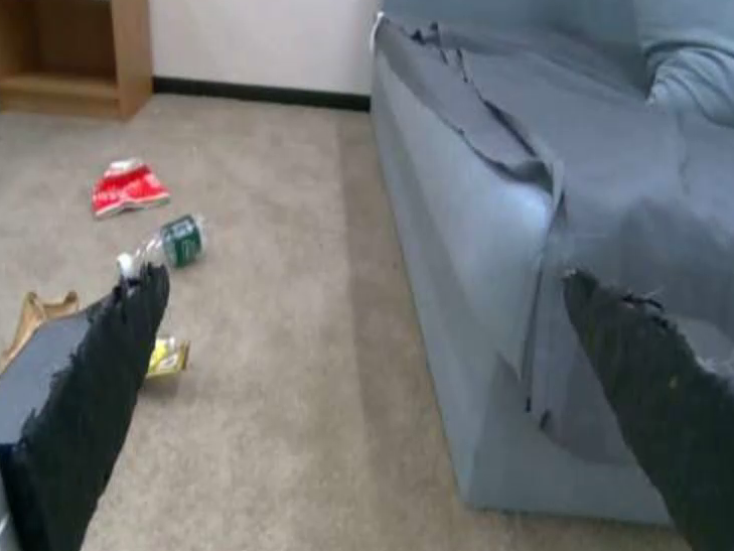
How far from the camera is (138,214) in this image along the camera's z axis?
106.1 cm

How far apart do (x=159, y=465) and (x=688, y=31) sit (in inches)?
35.57

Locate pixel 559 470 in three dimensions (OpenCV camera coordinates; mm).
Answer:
(218, 168, 575)

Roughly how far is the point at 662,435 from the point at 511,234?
1.225 ft

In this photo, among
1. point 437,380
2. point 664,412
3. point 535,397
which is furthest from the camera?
point 437,380

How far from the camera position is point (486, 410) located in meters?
0.548

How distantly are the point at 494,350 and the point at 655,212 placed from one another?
0.172 m

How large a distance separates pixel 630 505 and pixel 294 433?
415 mm

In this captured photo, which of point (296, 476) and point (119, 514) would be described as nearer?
point (119, 514)

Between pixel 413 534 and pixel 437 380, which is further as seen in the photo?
pixel 437 380

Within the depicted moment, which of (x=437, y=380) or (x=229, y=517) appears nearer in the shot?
(x=229, y=517)

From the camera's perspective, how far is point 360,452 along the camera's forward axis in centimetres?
64.7

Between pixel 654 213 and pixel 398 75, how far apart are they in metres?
0.720

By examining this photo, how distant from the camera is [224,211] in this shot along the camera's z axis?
1132 mm

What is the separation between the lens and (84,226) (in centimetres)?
99.3

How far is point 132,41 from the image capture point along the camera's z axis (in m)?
1.580

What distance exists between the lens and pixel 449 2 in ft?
5.266

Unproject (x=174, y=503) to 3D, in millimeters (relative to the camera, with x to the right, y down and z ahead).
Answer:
(-223, 197, 548)

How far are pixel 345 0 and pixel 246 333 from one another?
1.271 m

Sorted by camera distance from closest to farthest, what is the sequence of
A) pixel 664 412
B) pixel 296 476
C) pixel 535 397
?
pixel 664 412 → pixel 535 397 → pixel 296 476

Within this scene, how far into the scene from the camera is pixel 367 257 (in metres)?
1.052

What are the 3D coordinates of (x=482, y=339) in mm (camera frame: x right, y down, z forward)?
(125, 53, 548)

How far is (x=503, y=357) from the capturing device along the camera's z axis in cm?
49.3
